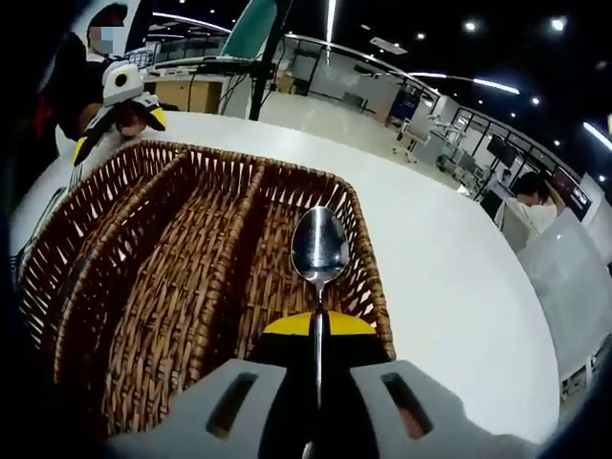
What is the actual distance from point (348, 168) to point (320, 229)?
0.759ft

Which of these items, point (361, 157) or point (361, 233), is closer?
point (361, 233)

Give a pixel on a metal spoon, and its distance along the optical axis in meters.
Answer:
[319, 247], 0.131 meters

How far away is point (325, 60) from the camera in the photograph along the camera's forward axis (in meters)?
4.104

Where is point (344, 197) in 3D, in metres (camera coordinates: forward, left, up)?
(0.174, -0.024, 0.022)

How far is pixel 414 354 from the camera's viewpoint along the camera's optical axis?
0.123m

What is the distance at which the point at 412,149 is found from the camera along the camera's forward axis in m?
3.603

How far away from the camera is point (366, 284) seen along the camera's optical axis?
0.107 m

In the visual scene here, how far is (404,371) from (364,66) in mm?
5970

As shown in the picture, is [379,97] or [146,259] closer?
[146,259]

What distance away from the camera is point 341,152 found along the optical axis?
1.289ft

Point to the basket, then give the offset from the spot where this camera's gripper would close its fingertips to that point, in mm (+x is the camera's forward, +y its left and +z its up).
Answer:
[378,292], offset (-32, -20, 20)

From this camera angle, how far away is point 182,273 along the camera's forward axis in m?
0.113

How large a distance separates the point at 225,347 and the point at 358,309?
82mm

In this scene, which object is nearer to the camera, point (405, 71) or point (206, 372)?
point (206, 372)

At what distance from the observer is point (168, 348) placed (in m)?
0.074

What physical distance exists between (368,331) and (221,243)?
0.394ft

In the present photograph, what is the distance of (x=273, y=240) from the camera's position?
0.520ft

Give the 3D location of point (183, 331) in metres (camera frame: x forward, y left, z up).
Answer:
(0.086, 0.079, -0.064)
